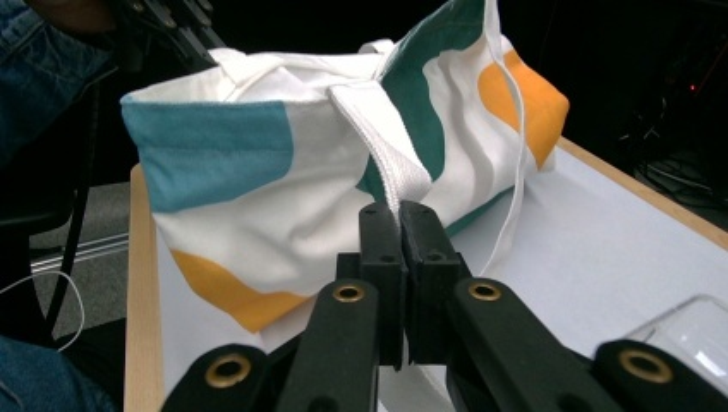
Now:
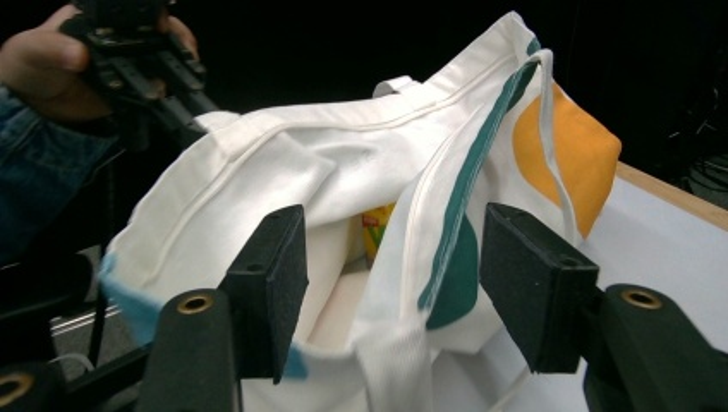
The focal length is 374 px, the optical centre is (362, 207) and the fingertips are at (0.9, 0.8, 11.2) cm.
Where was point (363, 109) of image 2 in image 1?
[349, 61]
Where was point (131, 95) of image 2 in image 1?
[151, 20]
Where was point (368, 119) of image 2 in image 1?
[354, 68]
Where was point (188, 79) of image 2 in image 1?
[198, 14]
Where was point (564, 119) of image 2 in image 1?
[521, 77]
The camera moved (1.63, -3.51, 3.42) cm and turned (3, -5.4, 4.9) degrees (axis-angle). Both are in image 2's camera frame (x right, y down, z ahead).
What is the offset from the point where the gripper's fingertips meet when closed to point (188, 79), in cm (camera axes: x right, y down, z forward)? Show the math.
Same point in image 1: (198, 14)
Lens distortion: small
With the camera's turn undone = (198, 14) rotated by (-3, 5.4, -4.9) degrees = (228, 57)
Disparity in x = 228 − 188 = 40 px
Pixels from centre = 228 − 362 = -134 px
Depth = (focal length × move right − pixels from centre × move ahead) / disparity = (374 × 1.63 − (-134) × 3.42) / 40 = (609.62 − (-458.28)) / 40 = 1067.9 / 40 = 26.7 cm
Right of the camera = (x − centre x) × depth / focal length = (188 − 362) × 26.7 / 374 = -12.4 cm
Down from the camera = (y − centre y) × depth / focal length = (79 − 207) × 26.7 / 374 = -9.1 cm
Offset = (right, down, depth) − fingertips = (-12.4, -9.1, 26.7) − (0.9, 0.8, 11.2) = (-13.3, -9.9, 15.5) cm
Between the fingers? no
